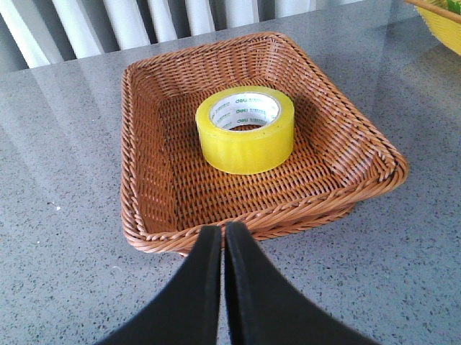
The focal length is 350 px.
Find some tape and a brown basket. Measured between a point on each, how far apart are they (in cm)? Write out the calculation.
Tape: pixel (253, 151), depth ~ 36.0 cm
Brown basket: pixel (343, 163), depth ~ 35.9 cm
Difference in the image plane ~ 9.1 cm
Depth difference = 36.0 - 35.9 = 0.1 cm
Distance = sqrt(difference in the image plane**2 + depth difference**2) = sqrt(9.1**2 + 0.1**2) = 9.1 cm
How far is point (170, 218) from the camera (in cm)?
34.0
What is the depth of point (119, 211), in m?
0.381
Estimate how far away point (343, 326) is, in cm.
6.4
